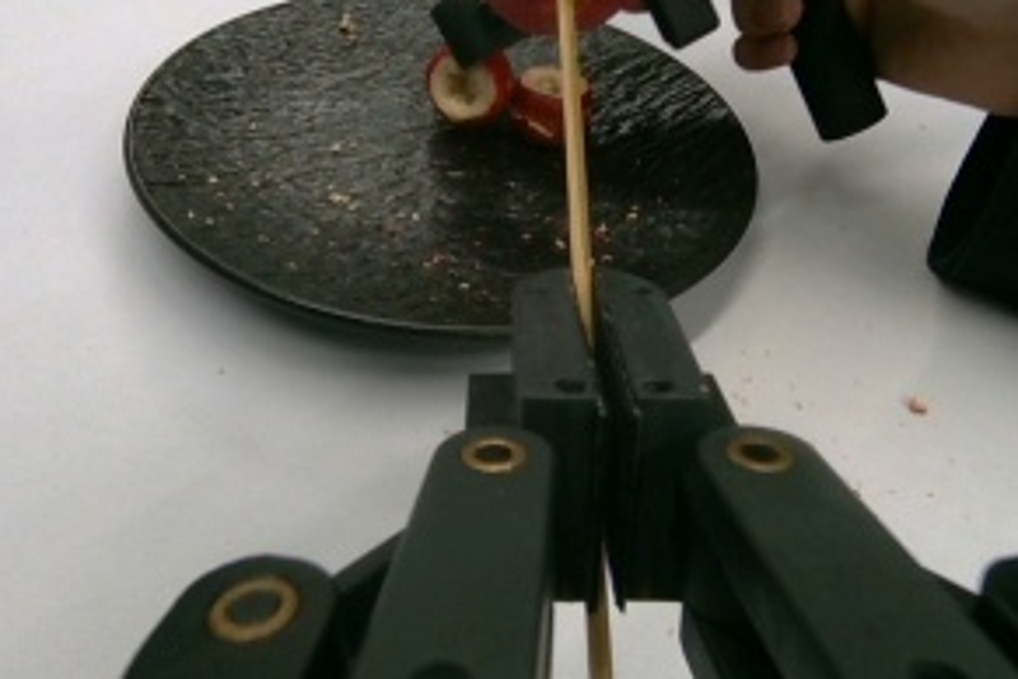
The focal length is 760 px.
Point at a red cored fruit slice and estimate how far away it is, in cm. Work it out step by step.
Position in the image: (470, 89)
Opposite edges: (429, 82), (509, 92)
Apparent size = sqrt((509 - 429)^2 + (92 - 82)^2) = 81 px
Actual size: about 2.8 cm
Distance from the camera = focal length * actual size / apparent size = 760 * 2.8 / 81 = 26.3 cm
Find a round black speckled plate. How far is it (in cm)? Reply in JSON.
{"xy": [376, 211], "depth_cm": 23.6}
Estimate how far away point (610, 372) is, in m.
0.088
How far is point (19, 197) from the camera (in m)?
0.239
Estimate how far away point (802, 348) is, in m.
0.227
